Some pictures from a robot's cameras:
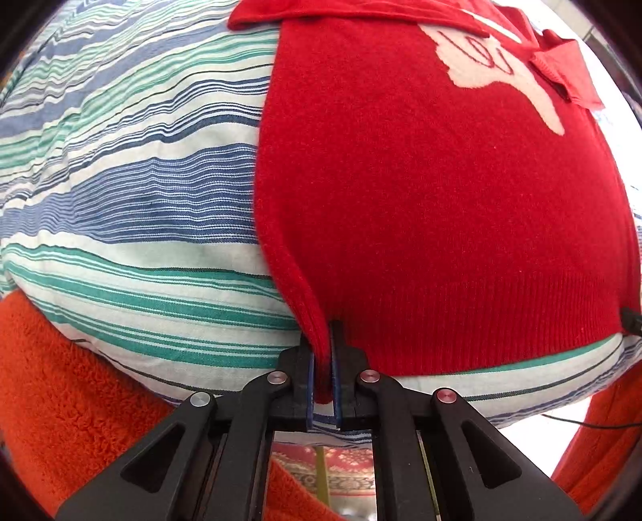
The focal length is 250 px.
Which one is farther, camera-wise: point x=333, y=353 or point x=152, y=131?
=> Point x=152, y=131
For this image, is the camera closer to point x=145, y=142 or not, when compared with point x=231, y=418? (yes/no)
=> No
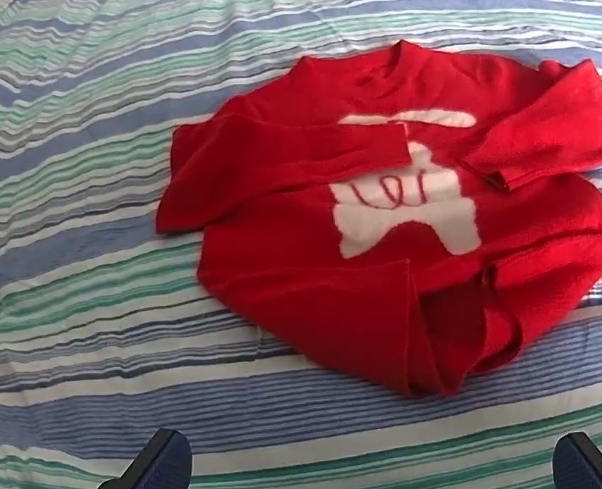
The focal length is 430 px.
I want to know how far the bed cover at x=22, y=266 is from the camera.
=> 40.5 centimetres
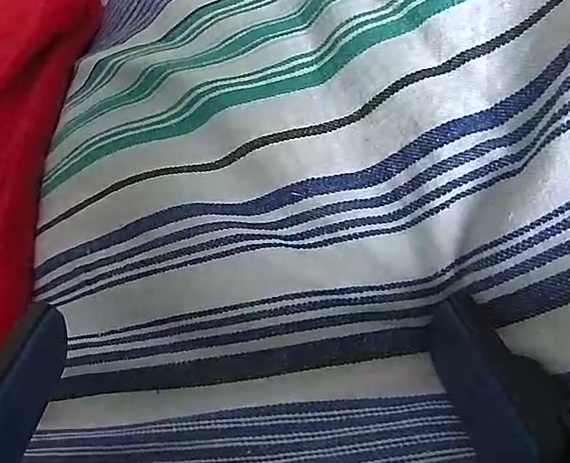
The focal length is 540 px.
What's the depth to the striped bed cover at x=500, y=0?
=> 10.8 centimetres
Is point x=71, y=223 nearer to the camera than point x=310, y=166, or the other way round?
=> Point x=310, y=166
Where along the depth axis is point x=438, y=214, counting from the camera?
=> 10.9 centimetres
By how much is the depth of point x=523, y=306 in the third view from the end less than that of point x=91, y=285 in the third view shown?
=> 4.9 centimetres
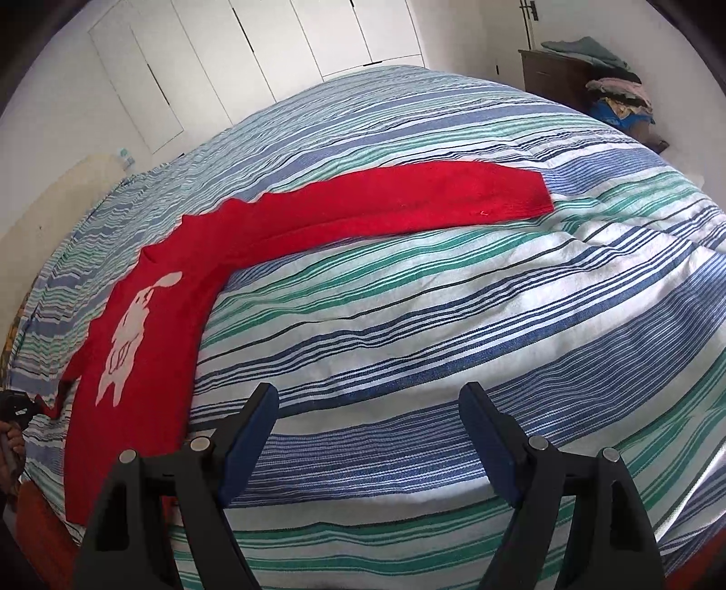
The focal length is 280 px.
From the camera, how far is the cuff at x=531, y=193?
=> 20.9 centimetres
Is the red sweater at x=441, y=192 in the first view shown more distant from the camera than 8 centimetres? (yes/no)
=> Yes
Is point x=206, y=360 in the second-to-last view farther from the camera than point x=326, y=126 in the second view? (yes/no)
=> No
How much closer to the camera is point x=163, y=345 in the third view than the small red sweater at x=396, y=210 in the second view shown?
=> 20.4 centimetres
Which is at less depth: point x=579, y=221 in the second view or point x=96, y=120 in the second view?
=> Point x=579, y=221 in the second view
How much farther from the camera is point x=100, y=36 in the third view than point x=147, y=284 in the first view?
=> 12.2 centimetres
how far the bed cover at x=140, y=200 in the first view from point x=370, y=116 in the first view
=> 13.3 centimetres
